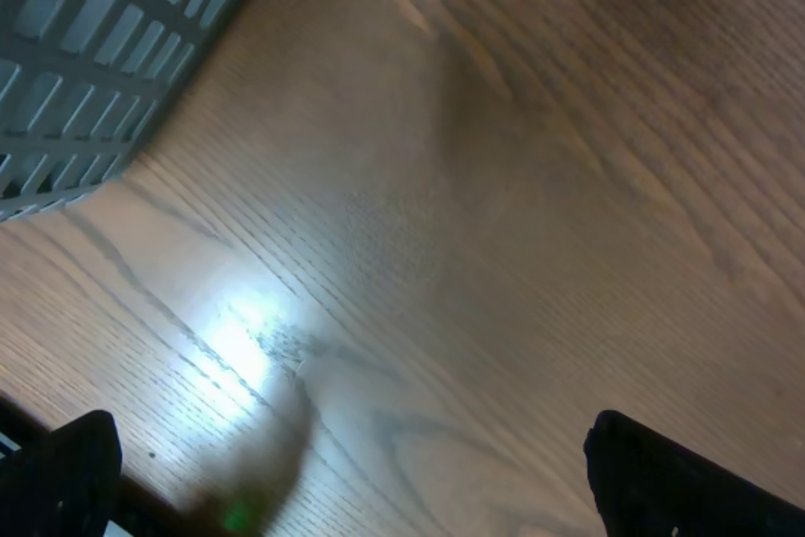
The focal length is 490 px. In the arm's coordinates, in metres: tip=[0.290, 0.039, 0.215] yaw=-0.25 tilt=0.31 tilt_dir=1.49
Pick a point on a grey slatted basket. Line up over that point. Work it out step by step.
Grey slatted basket: pixel (24, 88)
Where the gripper would land: (365, 269)
Offset right in the image ≈ -0.116 m
Offset up in the image ≈ 0.083 m
Image right, in the arm's axes = (cos(yaw), sin(yaw)) = (cos(-0.25), sin(-0.25)) = (0.969, -0.247)
Image up, in the arm's axes = (-sin(yaw), cos(yaw)) = (0.247, 0.969)
Move = offset right × image right + offset up × image up = -0.116 × (0.969, -0.247) + 0.083 × (0.247, 0.969) = (-0.092, 0.109) m
New position = tip + move = (0.290, 0.039) + (-0.092, 0.109) = (0.198, 0.148) m
Length of the move = √((-0.092)² + 0.109²) = 0.143 m
Lined up to begin with (within 0.02 m)? 0.143 ≥ 0.02, so no
